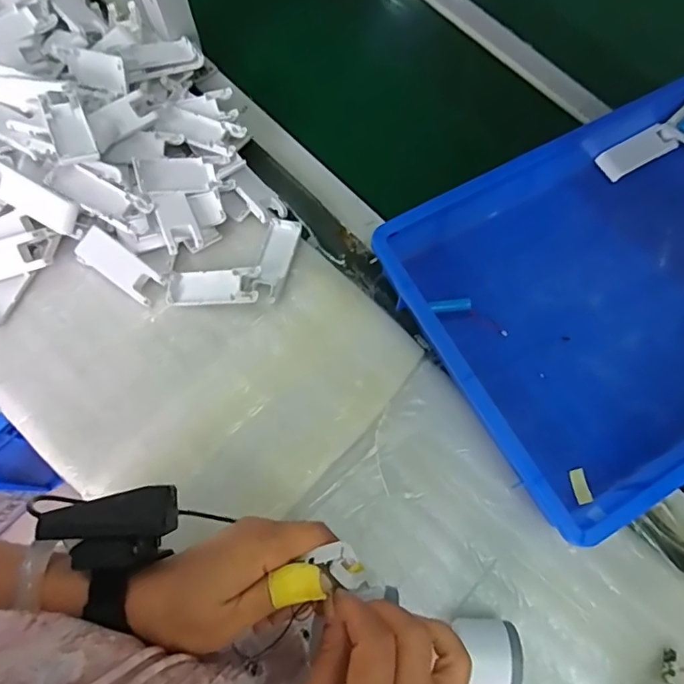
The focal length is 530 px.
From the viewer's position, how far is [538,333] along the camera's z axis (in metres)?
0.590

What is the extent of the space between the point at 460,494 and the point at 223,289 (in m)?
0.335

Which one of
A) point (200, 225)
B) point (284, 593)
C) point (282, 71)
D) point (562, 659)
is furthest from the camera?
point (282, 71)

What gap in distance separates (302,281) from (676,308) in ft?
1.424

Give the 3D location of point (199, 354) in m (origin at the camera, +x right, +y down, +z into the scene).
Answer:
(-0.152, 0.014, 0.571)

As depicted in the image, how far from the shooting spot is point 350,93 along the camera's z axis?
1.023 metres

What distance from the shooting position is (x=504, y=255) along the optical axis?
2.009ft

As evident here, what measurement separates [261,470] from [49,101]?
1.463ft

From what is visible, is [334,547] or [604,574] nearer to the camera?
[334,547]

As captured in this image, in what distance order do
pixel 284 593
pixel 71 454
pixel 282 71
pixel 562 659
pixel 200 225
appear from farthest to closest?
1. pixel 282 71
2. pixel 200 225
3. pixel 71 454
4. pixel 562 659
5. pixel 284 593

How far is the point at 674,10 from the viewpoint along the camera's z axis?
31.28 inches

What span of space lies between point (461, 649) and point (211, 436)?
0.333 meters

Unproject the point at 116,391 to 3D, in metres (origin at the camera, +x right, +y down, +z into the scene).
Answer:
(-0.234, 0.052, 0.555)

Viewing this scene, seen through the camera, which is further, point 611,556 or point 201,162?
point 201,162

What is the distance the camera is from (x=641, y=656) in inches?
18.57

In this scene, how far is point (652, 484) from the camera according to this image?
472 millimetres

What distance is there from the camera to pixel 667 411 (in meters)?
0.562

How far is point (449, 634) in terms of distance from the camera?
0.289 metres

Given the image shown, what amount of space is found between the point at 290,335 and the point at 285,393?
0.065 meters

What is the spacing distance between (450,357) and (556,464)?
0.530 ft

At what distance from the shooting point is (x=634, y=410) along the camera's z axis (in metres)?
0.564

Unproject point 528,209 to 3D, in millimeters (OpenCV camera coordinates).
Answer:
(225, -159, 632)

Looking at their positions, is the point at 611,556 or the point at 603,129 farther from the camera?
the point at 603,129
